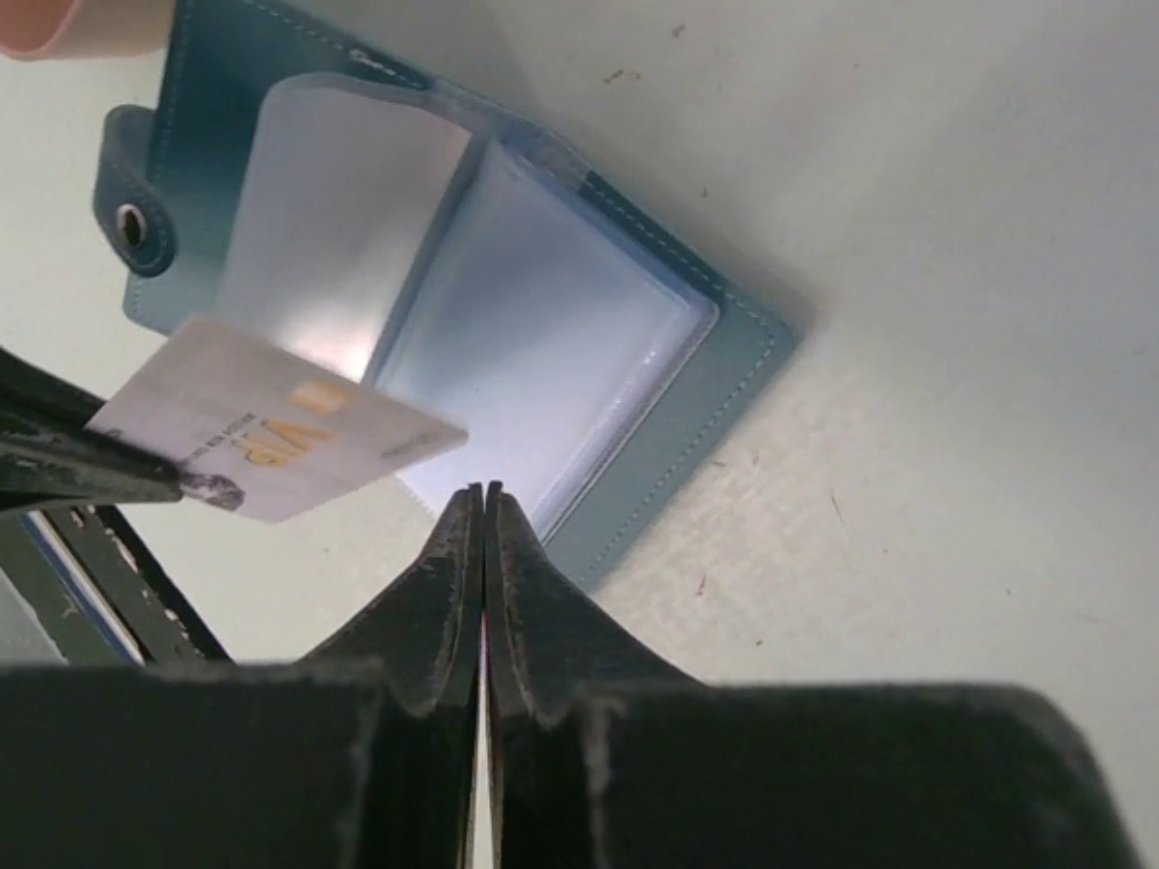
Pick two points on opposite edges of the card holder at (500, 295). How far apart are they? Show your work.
Physical size ≈ 15.1 cm
Edge pixels: (156, 110), (705, 454)
Size in pixels = √((705 − 156)² + (454 − 110)²) = 648 px
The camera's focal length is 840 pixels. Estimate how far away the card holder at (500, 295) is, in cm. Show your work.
Distance from the camera = focal length × physical size / size in pixels = 840 × 15.1 / 648 = 19.6 cm
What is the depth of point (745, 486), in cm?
18.9
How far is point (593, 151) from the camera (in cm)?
18.4
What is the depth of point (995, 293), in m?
0.15
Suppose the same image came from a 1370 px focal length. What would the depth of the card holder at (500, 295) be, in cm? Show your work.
Distance from the camera = focal length × physical size / size in pixels = 1370 × 15.1 / 648 = 31.9 cm
